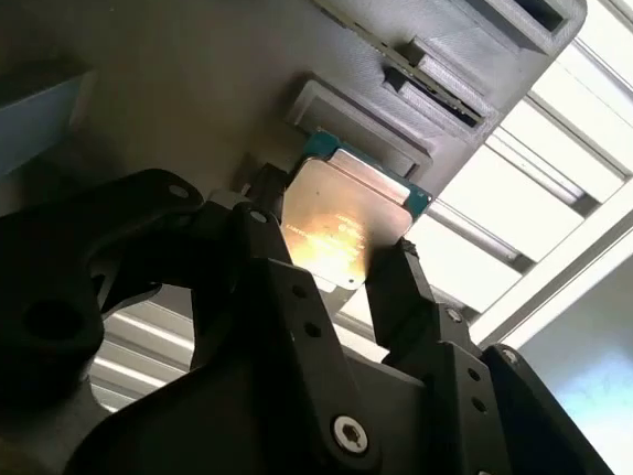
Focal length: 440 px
Q: Please verify whether the lens is less than 0.07 m from the spot at 523,46.
A: No
Q: Work out how far the spot at 493,408 is from the camera's viewpoint.
A: Around 0.084 m
Q: Order the spot at 622,65 and the spot at 462,266 by distance to the camera: which is closest?
A: The spot at 622,65
Q: Checking: how far is the spot at 154,191 from my camera right now?
A: Around 0.105 m
Q: Compute the depth of the spot at 160,417 in camera coordinates.
A: Around 0.060 m
Q: Give me the depth of the spot at 522,99.
A: Around 0.176 m
